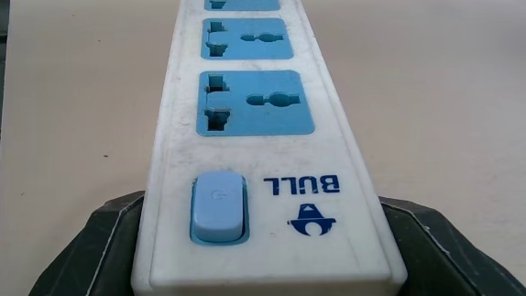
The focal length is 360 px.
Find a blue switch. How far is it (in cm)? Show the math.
Pixel: (219, 206)
Endpoints: (191, 207), (246, 207)
Size in pixels = 246 − 191 = 55 px
True size ≈ 1.1 cm
Distance from the camera = focal length × true size ÷ size in pixels = 360 × 1.1 ÷ 55 = 7.2 cm
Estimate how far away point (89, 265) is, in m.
0.060
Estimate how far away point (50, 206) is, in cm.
9.9
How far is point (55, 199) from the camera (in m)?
0.101
